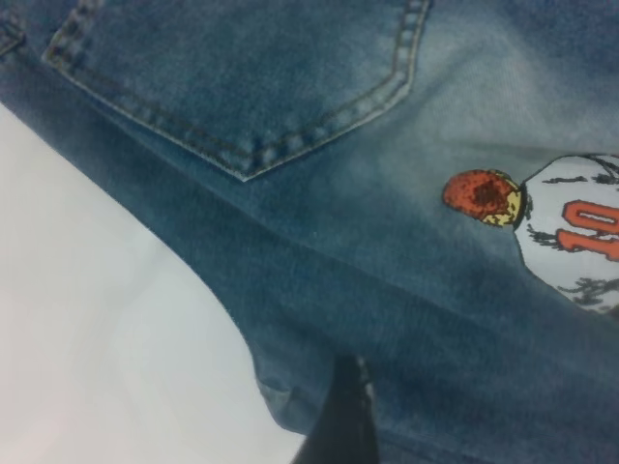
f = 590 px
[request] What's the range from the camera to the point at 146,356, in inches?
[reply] It's 9.5 inches away.
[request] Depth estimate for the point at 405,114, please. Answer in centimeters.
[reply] Somewhere near 19.1 centimeters.
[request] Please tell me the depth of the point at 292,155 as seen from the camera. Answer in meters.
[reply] Approximately 0.196 meters.
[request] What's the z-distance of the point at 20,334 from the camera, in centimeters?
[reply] About 25.6 centimeters from the camera.
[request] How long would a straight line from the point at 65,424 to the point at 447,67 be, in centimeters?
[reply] About 20.6 centimeters, straight-line.
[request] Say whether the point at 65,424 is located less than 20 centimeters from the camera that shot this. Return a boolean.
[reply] False
